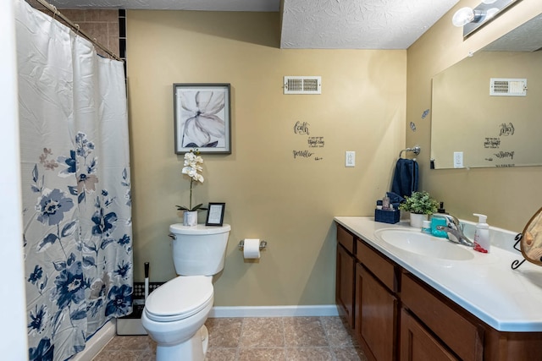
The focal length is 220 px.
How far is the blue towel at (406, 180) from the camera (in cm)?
159.8
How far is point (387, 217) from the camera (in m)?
1.510
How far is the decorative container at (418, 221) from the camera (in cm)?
139.3
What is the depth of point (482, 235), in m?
0.991
